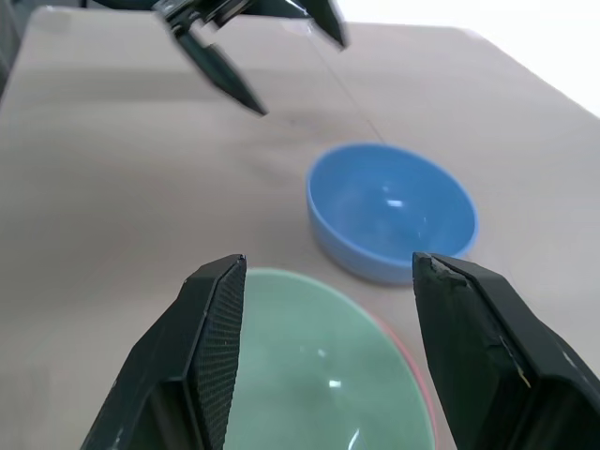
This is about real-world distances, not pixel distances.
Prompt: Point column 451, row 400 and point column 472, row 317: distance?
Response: 2.0cm

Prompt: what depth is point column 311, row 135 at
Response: 41.5cm

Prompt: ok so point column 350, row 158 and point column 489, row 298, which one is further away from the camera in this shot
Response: point column 350, row 158

